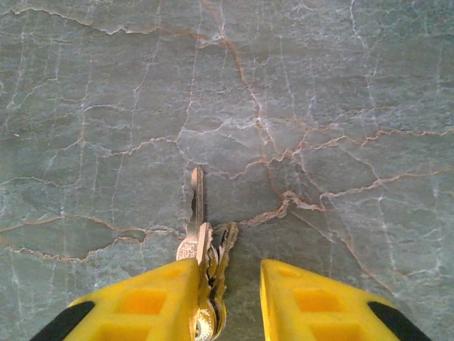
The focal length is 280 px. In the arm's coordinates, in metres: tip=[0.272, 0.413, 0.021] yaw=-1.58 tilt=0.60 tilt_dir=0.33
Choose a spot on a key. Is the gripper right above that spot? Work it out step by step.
Key: at (196, 206)
Where the gripper would land: (232, 270)
Offset right in the image ≈ -0.013 m
Offset up in the image ≈ 0.022 m
Image right, in the arm's axes = (cos(yaw), sin(yaw)) = (cos(-1.58), sin(-1.58)) = (-0.009, -1.000)
Image up, in the arm's axes = (-sin(yaw), cos(yaw)) = (1.000, -0.009)
Move = offset right · image right + offset up · image up = -0.013 · (-0.009, -1.000) + 0.022 · (1.000, -0.009) = (0.022, 0.013) m
Goal = tip + move = (0.272, 0.413) + (0.022, 0.013) = (0.294, 0.426) m
Distance to move = √(0.022² + 0.013²) = 0.026 m
Lined up (within 0.02 m)? 0.026 ≥ 0.02, so no
